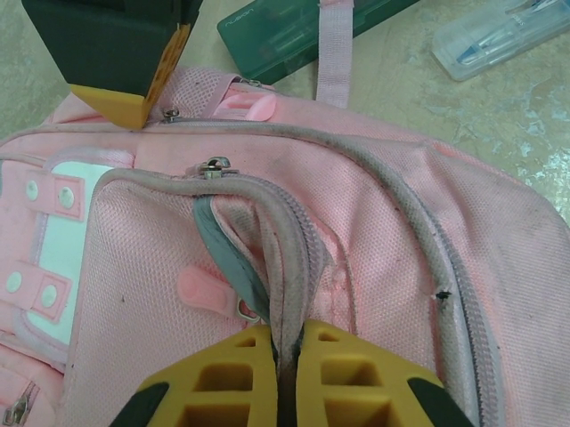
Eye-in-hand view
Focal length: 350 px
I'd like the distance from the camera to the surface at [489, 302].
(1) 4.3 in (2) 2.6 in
1
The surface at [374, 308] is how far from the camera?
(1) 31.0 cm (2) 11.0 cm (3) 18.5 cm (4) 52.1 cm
2
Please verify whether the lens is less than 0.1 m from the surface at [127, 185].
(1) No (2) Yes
1
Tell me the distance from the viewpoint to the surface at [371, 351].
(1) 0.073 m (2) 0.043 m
1
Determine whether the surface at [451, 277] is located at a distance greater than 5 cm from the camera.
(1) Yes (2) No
1
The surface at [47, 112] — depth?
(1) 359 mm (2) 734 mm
1
